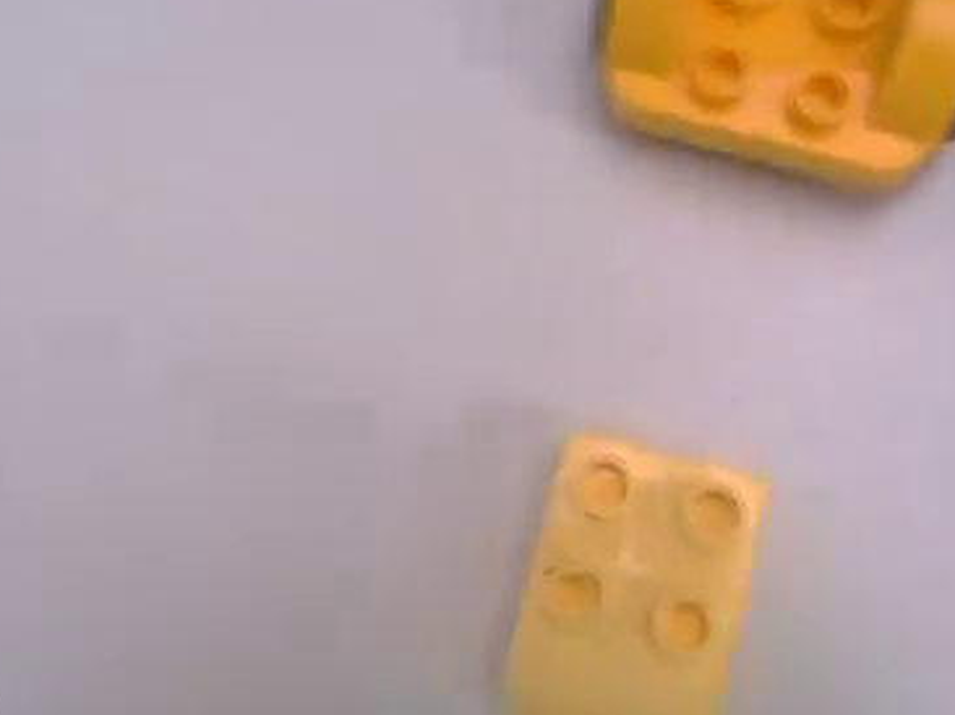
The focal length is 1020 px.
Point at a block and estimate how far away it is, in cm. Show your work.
Location: (635, 598)
Edges: (524, 574), (742, 627)
Size in the image = √((742 − 524)² + (627 − 574)²) = 224 px
Physical size ≈ 3.2 cm
Depth = focal length × physical size ÷ size in the image = 1020 × 3.2 ÷ 224 = 14.6 cm
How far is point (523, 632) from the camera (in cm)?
15.3
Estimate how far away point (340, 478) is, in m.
0.18
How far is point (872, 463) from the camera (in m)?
0.17
